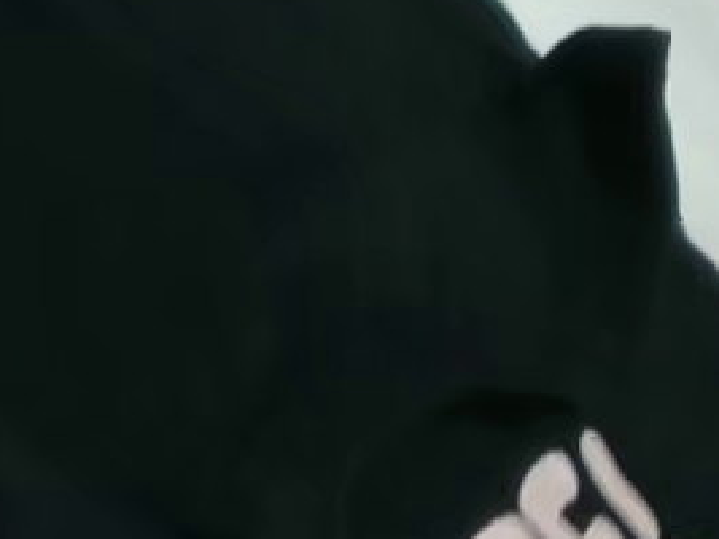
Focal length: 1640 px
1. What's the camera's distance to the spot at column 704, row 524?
approximately 495 mm
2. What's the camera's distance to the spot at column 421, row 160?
approximately 490 mm
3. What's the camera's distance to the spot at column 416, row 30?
approximately 538 mm
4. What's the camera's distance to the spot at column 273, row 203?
approximately 422 mm
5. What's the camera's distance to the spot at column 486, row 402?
approximately 443 mm
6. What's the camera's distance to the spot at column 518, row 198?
approximately 526 mm
